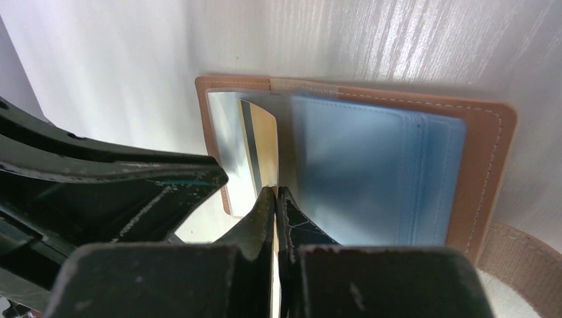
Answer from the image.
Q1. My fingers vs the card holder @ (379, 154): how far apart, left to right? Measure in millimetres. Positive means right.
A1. +43

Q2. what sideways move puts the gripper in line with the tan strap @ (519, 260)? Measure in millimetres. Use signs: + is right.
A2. +88

